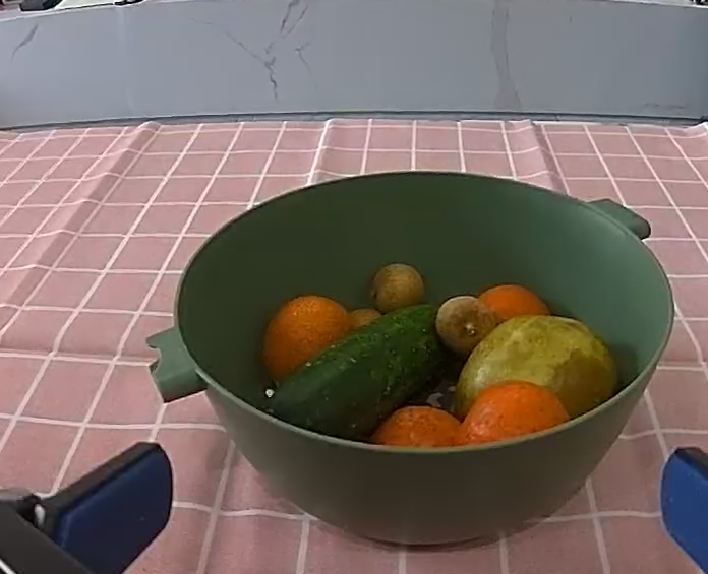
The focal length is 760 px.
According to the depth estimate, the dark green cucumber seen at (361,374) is 28.1 cm from the camera.
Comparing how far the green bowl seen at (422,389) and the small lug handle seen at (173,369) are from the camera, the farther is the green bowl.
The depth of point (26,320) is 41.9 cm.
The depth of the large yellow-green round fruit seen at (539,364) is 28.0 cm.
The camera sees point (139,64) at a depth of 178.8 cm.
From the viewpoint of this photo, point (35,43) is 176.9 cm away.
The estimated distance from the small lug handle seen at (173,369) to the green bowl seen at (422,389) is 11.5 cm.
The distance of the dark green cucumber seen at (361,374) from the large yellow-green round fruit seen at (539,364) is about 6.7 cm.
